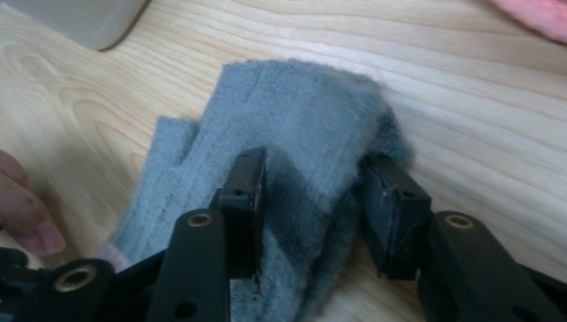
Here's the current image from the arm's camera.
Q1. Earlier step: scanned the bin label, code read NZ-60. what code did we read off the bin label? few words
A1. Bin code NZ-60

Q2. The spot at column 460, row 118 or the spot at column 198, row 145: which one is nearer the camera?
A2. spot at column 460, row 118

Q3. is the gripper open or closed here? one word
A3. Open

Q4. In three-dimensional space, how far apart are the spot at column 158, row 29 and the bunched grey fabric @ column 300, row 111? In cm, please. Digits only.
A4. 15.0

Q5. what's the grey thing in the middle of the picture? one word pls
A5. Fabric

Q6. Compute the depth of the bunched grey fabric @ column 300, row 111 in camera coordinates. In cm, please. Digits only.
A6. 10.1

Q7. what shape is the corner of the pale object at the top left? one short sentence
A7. The corner is rounded.

